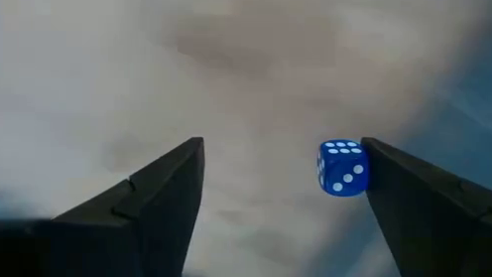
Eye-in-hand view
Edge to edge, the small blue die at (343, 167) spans 16 mm.
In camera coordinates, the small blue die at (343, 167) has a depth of 98 mm.
